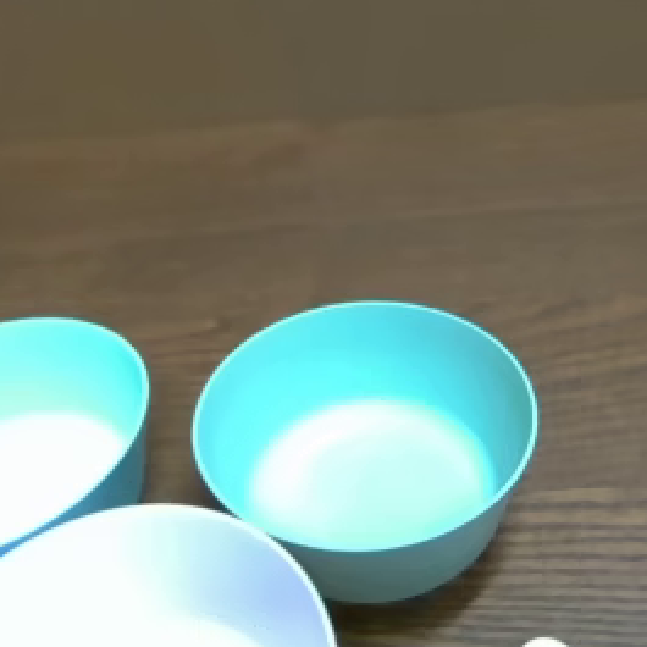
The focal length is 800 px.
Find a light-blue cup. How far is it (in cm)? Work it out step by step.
Position in the image: (365, 413)
Opposite edges: (260, 332), (490, 540)
Size in the image = √((490 - 260)² + (540 - 332)²) = 310 px
True size ≈ 11.7 cm
Distance from the camera = focal length × true size / size in the image = 800 × 11.7 / 310 = 30.2 cm
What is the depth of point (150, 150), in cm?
59.2
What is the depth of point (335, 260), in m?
0.445
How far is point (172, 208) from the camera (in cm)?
51.0
